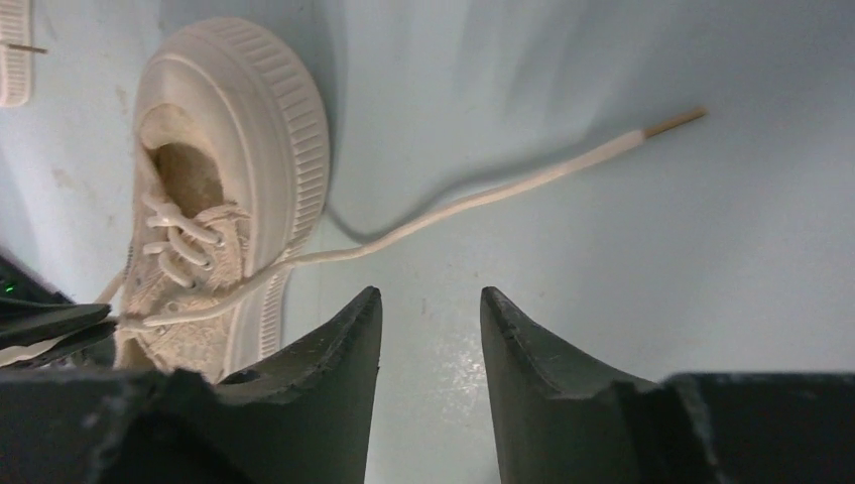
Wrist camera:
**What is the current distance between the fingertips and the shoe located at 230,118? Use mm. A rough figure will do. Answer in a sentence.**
The shoe located at 230,118 lies roughly 105 mm from the fingertips.

